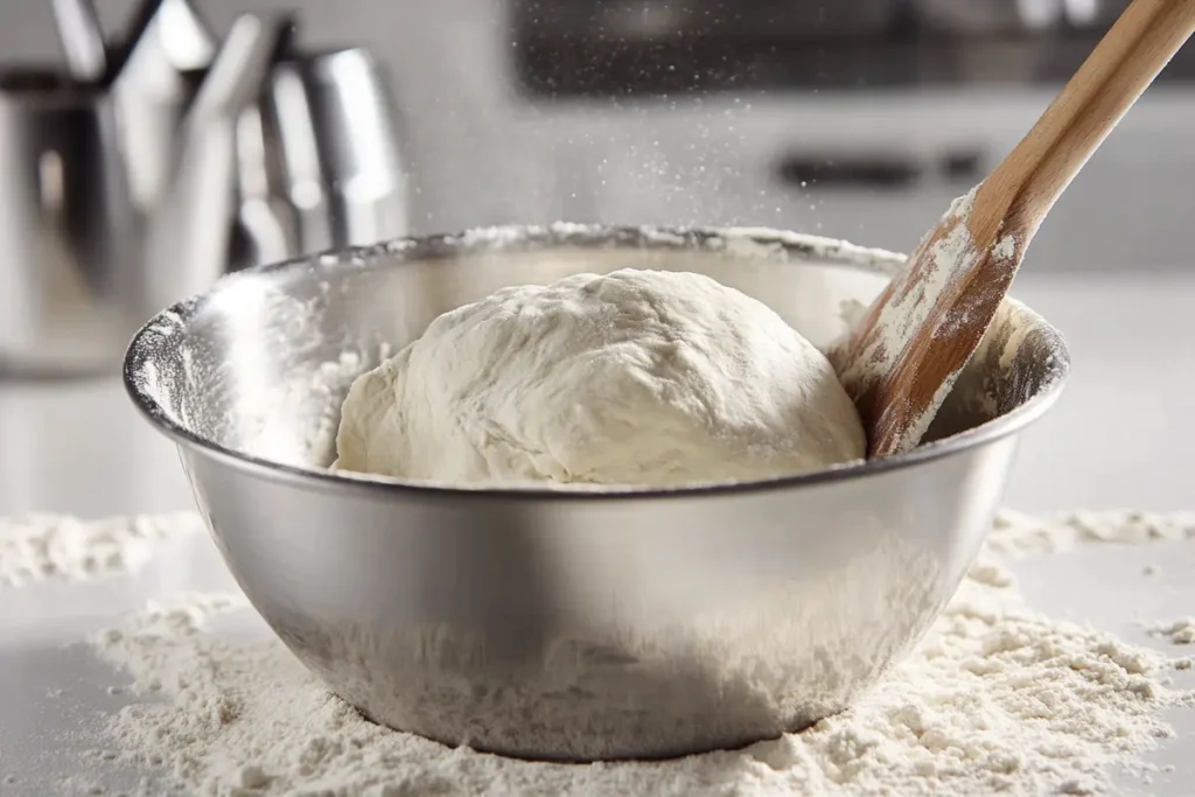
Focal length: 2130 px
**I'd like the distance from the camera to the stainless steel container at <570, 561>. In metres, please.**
0.498 m

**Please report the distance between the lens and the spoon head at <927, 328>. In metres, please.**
0.594 m

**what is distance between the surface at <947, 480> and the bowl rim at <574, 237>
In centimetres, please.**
20.5 cm

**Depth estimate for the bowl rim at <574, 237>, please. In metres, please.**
0.688 m

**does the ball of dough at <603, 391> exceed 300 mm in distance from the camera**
Yes

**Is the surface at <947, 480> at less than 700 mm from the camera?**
Yes

